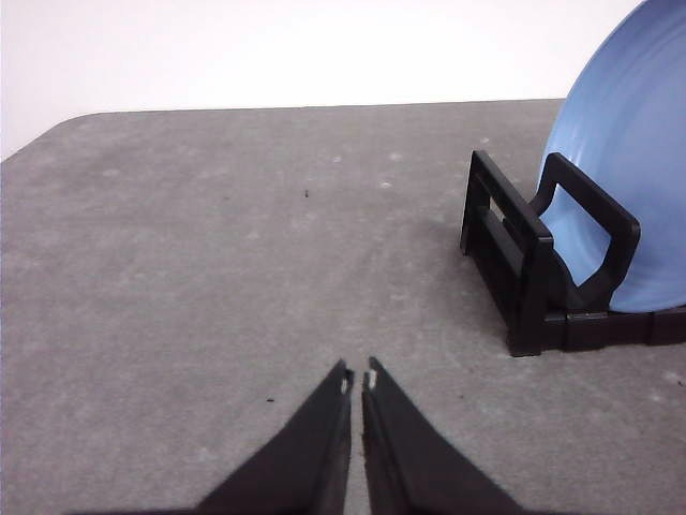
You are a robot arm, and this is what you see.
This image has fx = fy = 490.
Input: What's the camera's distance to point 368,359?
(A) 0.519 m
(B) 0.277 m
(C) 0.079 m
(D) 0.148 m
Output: (B) 0.277 m
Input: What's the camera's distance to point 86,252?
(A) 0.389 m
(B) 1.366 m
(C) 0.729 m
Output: (A) 0.389 m
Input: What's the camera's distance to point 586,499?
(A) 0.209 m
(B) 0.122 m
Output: (A) 0.209 m
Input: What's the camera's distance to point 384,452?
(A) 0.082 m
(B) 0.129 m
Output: (A) 0.082 m
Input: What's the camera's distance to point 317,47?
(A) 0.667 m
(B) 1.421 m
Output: (A) 0.667 m
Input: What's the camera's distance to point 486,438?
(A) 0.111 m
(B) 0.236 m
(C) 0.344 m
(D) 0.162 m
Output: (B) 0.236 m
